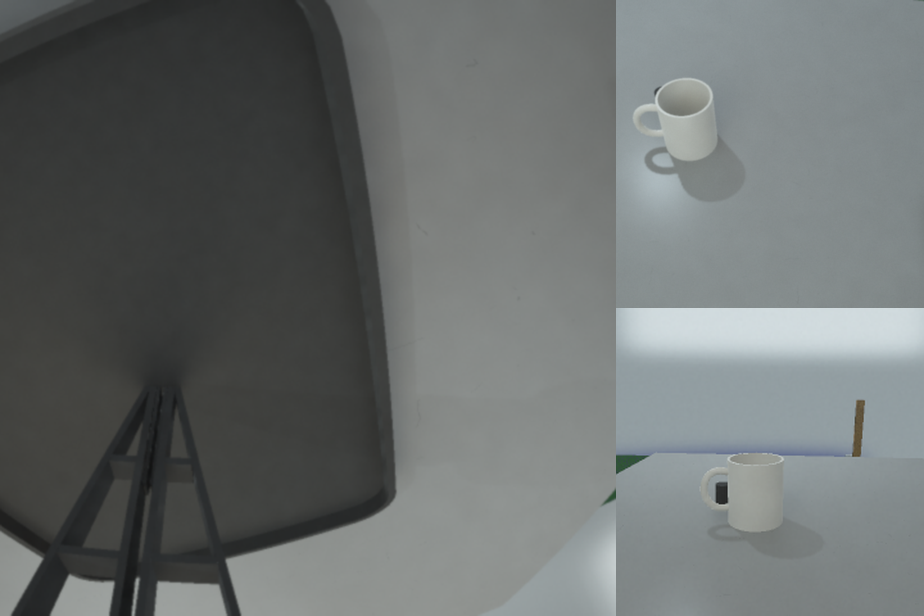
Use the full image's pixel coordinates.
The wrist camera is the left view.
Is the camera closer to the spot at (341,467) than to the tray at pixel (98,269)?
No.
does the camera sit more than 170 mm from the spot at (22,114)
No.
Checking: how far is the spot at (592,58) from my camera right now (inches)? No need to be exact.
Depth: 5 in.
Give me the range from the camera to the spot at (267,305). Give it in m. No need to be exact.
That's 0.14 m.
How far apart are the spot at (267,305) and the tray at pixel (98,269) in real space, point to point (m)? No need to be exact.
It's about 0.05 m.
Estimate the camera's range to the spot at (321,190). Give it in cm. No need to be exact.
Somewhere near 12 cm.
